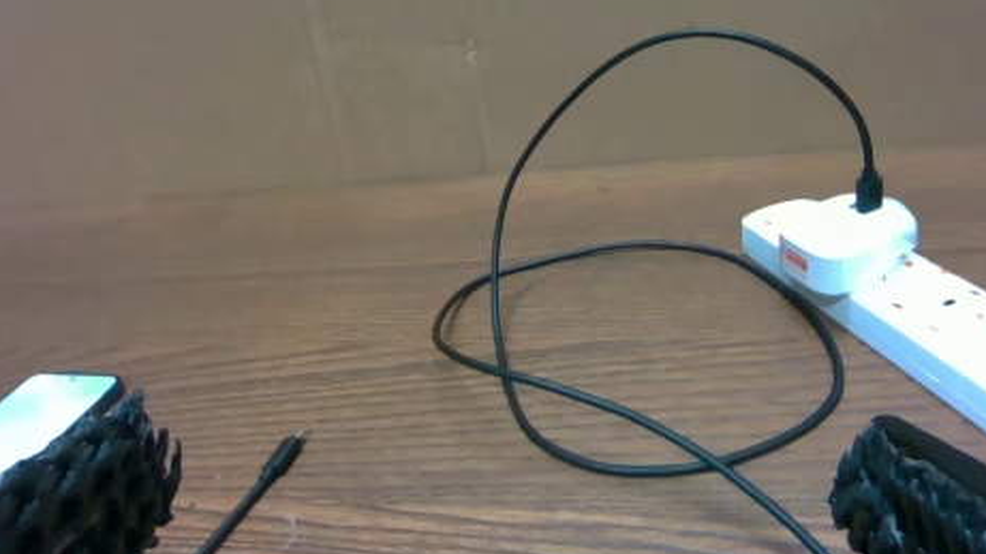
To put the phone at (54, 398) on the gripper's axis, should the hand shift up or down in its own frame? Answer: down
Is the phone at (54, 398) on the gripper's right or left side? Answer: left
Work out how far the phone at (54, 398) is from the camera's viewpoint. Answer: approximately 0.425 m
